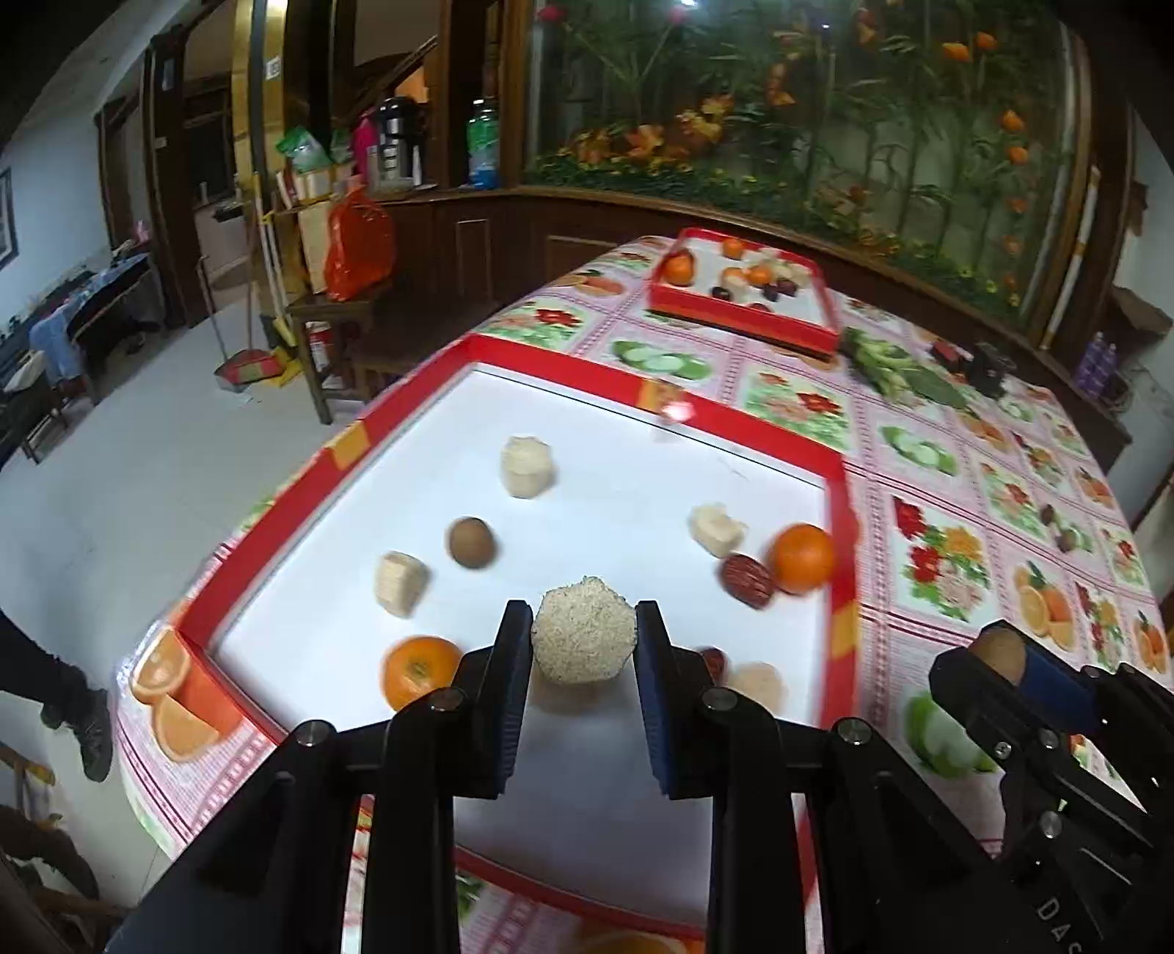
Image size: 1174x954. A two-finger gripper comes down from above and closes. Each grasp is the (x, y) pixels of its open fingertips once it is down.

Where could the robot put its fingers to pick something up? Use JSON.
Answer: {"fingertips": [[365, 582], [441, 603]]}

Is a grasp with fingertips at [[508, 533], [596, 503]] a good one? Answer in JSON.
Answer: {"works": false, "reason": "misses"}

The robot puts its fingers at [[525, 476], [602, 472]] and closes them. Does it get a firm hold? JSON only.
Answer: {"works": false, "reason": "finger_hits_object"}

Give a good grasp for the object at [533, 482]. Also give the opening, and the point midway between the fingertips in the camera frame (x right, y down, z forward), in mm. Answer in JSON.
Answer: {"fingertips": [[483, 476], [572, 476]], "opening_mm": 47, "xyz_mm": [-28, -11, 235]}

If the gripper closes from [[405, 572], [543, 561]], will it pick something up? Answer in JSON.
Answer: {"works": false, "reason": "blocked"}

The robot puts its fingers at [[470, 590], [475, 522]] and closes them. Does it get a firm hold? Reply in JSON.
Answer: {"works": true}

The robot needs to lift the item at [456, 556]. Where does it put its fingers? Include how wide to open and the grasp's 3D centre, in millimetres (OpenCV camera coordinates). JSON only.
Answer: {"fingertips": [[470, 604], [475, 511]], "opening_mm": 51, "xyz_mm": [-49, 26, 198]}

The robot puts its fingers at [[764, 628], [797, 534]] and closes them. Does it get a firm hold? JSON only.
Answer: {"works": true}

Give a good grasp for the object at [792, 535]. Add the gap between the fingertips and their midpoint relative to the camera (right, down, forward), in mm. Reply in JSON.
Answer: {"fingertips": [[764, 533], [793, 616]], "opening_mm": 49, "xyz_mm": [95, 36, 202]}

